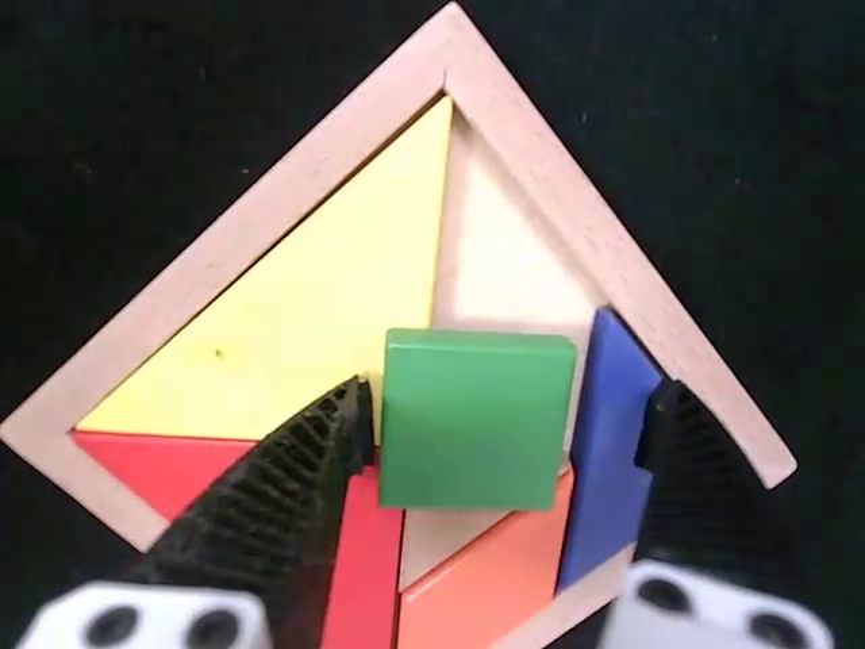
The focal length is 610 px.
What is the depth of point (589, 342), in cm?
13.2
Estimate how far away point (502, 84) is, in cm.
11.4
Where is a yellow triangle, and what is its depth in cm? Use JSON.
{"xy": [312, 325], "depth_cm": 12.5}
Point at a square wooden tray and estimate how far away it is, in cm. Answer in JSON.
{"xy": [541, 150], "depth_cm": 11.8}
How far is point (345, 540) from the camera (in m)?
0.14
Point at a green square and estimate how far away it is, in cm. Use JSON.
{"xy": [475, 421], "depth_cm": 11.7}
